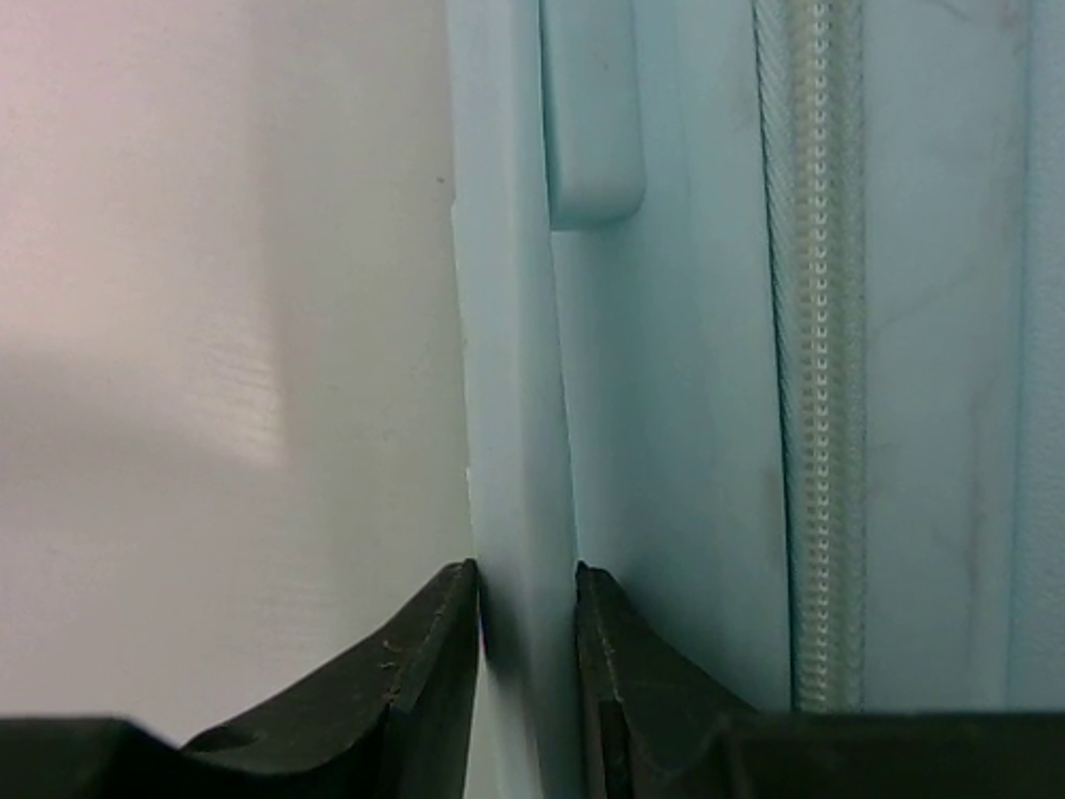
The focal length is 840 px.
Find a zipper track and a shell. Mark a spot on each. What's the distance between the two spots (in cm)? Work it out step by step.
Zipper track: at (823, 333), depth ≈ 9.9 cm
Shell: at (516, 397), depth ≈ 12.5 cm
Difference across the image ≈ 3.8 cm
Depth difference = 12.5 - 9.9 = 2.6 cm
Total distance = √(difference across the image² + depth difference²) = √(3.8² + 2.6²) = 4.6 cm
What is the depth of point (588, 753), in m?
0.13
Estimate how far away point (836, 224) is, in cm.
9.6
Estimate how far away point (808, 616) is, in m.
0.11
